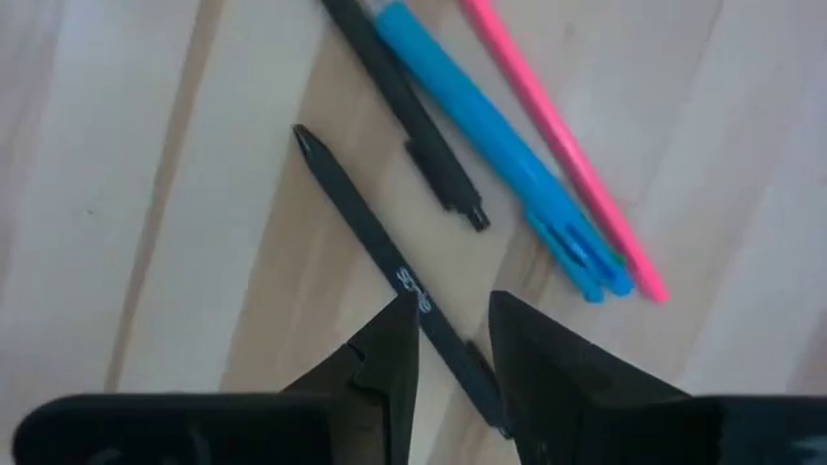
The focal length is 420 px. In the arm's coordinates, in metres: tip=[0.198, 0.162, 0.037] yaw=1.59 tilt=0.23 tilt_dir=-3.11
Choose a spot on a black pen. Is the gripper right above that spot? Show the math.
Black pen: at (375, 233)
Where the gripper would land: (441, 265)
Error right in the image ~ -0.025 m
Error up in the image ~ 0.012 m
Image right, in the arm's axes = (cos(yaw), sin(yaw)) = (cos(1.59), sin(1.59)) = (-0.019, 1.000)
Image up, in the arm's axes = (-sin(yaw), cos(yaw)) = (-1.000, -0.019)
Move = error right * image right + error up * image up = -0.025 * (-0.019, 1.000) + 0.012 * (-1.000, -0.019) = (-0.012, -0.025) m
Target = tip + move = (0.198, 0.162) + (-0.012, -0.025) = (0.186, 0.137) m
Distance to move = sqrt((-0.012)**2 + (-0.025)**2) = 0.028 m
Lined up (within 0.02 m)? 0.028 >= 0.02, so no
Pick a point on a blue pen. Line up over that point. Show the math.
Blue pen: at (496, 142)
Where the gripper would land: (441, 265)
Error right in the image ~ 0.018 m
Error up in the image ~ 0.046 m
Image right, in the arm's axes = (cos(yaw), sin(yaw)) = (cos(1.59), sin(1.59)) = (-0.019, 1.000)
Image up, in the arm's axes = (-sin(yaw), cos(yaw)) = (-1.000, -0.019)
Move = error right * image right + error up * image up = 0.018 * (-0.019, 1.000) + 0.046 * (-1.000, -0.019) = (-0.046, 0.017) m
Target = tip + move = (0.198, 0.162) + (-0.046, 0.017) = (0.152, 0.179) m
Distance to move = sqrt((-0.046)**2 + 0.017**2) = 0.049 m
Lined up to begin with (within 0.02 m)? 0.049 >= 0.02, so no
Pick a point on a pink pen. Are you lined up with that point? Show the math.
Pink pen: at (562, 142)
Where the gripper would land: (441, 265)
Error right in the image ~ 0.044 m
Error up in the image ~ 0.046 m
Image right, in the arm's axes = (cos(yaw), sin(yaw)) = (cos(1.59), sin(1.59)) = (-0.019, 1.000)
Image up, in the arm's axes = (-sin(yaw), cos(yaw)) = (-1.000, -0.019)
Move = error right * image right + error up * image up = 0.044 * (-0.019, 1.000) + 0.046 * (-1.000, -0.019) = (-0.047, 0.043) m
Target = tip + move = (0.198, 0.162) + (-0.047, 0.043) = (0.151, 0.205) m
Distance to move = sqrt((-0.047)**2 + 0.043**2) = 0.064 m
Lined up (within 0.02 m)? 0.064 >= 0.02, so no
